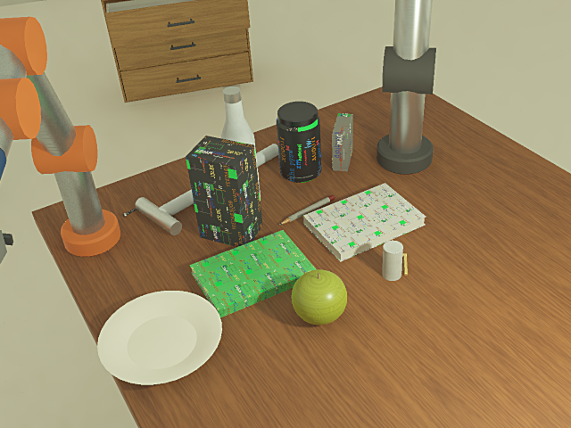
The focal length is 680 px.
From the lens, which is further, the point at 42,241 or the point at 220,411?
the point at 42,241

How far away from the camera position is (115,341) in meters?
1.018

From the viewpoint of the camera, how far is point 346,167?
1.340m

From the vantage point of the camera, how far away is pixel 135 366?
3.225 feet

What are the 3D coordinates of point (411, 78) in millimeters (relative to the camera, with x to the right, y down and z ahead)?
(224, -240, 1211)

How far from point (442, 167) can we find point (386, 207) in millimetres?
193

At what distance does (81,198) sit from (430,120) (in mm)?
758

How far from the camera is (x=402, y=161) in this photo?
1306 mm

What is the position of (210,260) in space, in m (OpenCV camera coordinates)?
(-0.125, 0.078, 1.137)

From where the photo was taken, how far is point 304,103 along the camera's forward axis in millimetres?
1286

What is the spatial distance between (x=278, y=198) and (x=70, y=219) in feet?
1.240

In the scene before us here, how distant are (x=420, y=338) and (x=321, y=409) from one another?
19.1 cm

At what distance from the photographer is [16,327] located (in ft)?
6.572

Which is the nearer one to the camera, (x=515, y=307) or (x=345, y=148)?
(x=515, y=307)

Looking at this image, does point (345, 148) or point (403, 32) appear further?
point (345, 148)

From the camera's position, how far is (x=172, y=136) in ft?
9.173

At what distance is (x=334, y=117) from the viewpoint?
1515 millimetres

